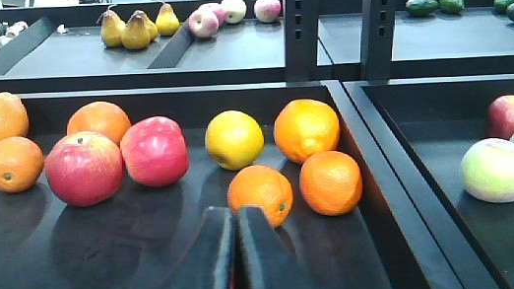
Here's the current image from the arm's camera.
Prompt: Reading the image from left to right, which do you come to first, the brighter apples or the oranges?
Response: the brighter apples

Prompt: From the camera's view, the oranges is not on which side of the brighter apples: right or left?
Response: left

